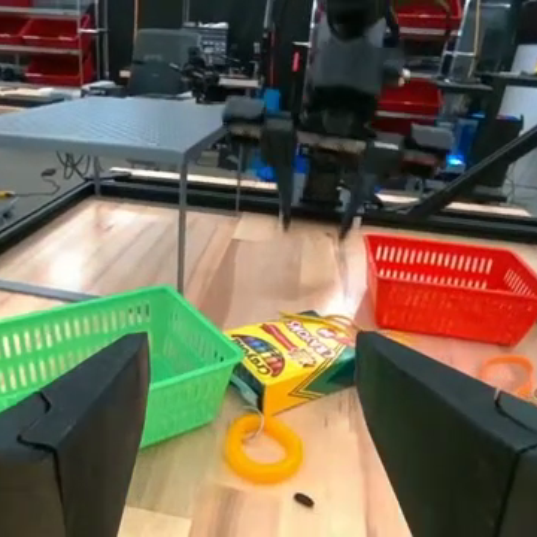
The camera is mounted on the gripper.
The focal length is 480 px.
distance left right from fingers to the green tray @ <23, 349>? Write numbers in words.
fourteen centimetres to the left
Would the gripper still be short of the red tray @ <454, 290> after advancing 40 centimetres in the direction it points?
no
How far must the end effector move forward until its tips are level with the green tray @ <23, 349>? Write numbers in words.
twenty centimetres
